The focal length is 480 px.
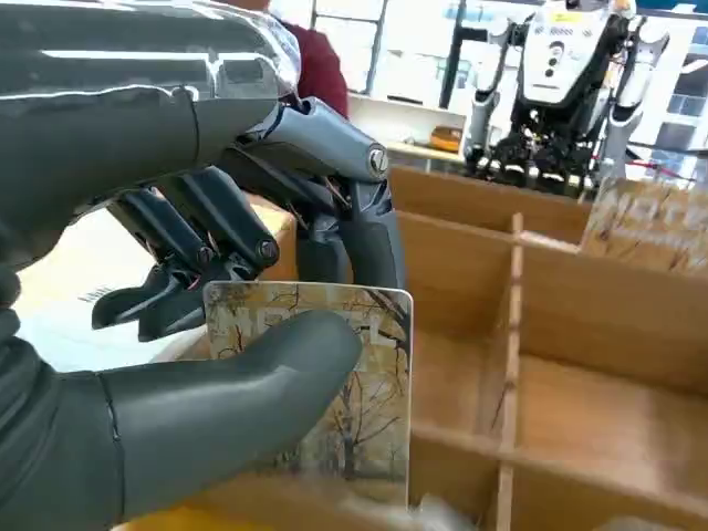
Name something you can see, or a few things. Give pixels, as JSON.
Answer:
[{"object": "card", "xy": [349, 389]}]

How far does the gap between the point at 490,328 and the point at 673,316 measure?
76 mm

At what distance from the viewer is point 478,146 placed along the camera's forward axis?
2329 millimetres

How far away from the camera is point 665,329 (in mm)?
204

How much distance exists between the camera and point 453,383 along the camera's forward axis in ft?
0.652

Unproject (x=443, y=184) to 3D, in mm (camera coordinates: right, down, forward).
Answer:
(45, -41, 242)

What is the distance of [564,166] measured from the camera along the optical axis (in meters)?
2.113

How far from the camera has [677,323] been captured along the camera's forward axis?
0.661 ft

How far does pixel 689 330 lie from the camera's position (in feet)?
0.660

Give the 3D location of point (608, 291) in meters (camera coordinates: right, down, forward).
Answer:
(0.110, 0.011, 0.205)

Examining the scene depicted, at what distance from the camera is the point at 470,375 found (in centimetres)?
20.4

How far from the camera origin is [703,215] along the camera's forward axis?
0.625 ft
